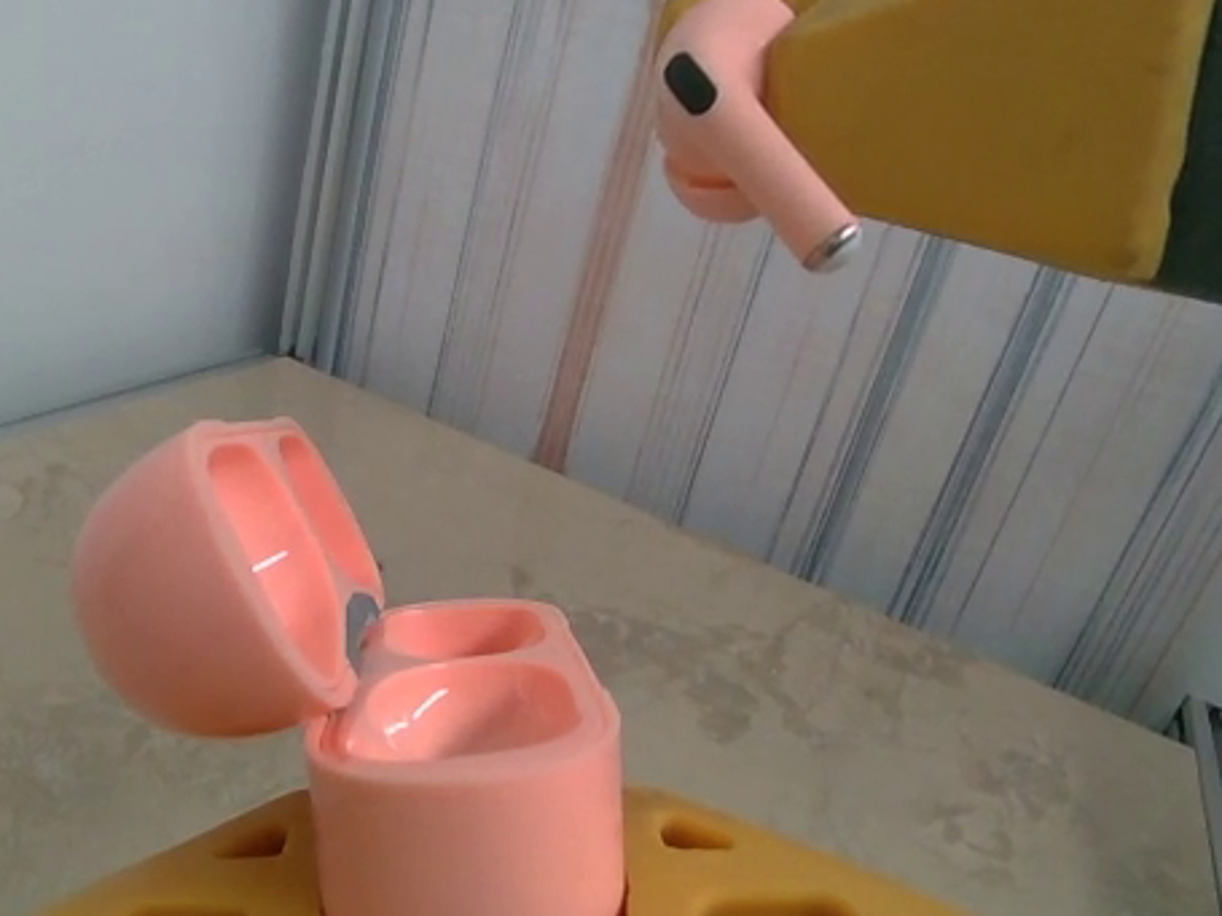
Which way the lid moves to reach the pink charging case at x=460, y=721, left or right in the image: right.
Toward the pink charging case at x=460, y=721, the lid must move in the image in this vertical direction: down.
